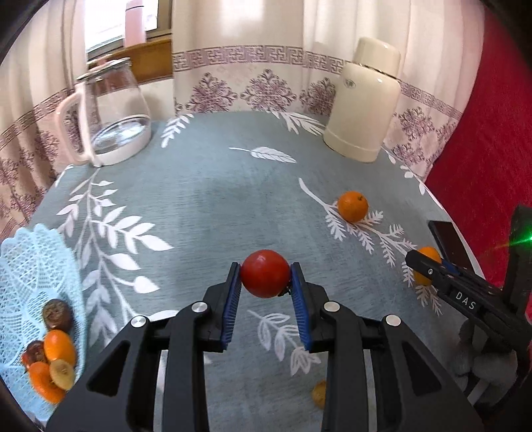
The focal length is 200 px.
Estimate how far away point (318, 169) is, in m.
0.312
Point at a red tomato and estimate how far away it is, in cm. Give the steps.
Position in the image: (265, 273)
Endpoints: (266, 249), (266, 298)
Size in the image = 298 - 249 = 49 px
True size ≈ 2.8 cm
Distance = focal length × true size / size in the image = 200 × 2.8 / 49 = 11.4 cm
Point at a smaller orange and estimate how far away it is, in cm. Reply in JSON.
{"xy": [353, 205], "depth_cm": 22.8}
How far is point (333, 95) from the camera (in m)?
0.500
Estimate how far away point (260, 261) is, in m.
0.109
